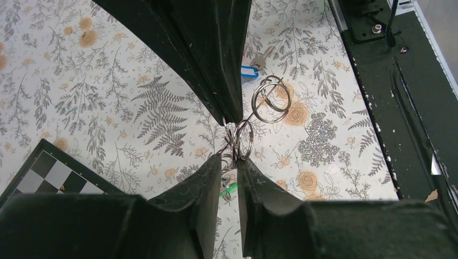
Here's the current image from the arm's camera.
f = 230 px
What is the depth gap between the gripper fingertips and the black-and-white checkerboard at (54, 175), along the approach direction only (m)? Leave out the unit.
0.105
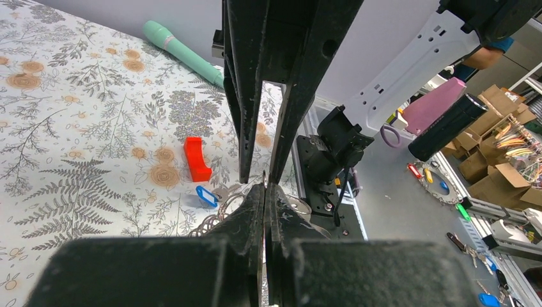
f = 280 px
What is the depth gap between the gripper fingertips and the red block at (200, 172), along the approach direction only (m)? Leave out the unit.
0.174
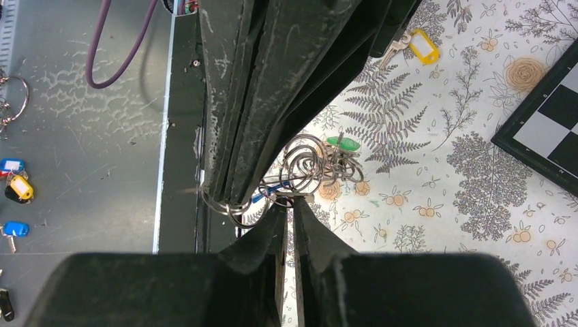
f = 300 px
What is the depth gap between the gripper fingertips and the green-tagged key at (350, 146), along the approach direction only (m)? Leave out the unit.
0.173
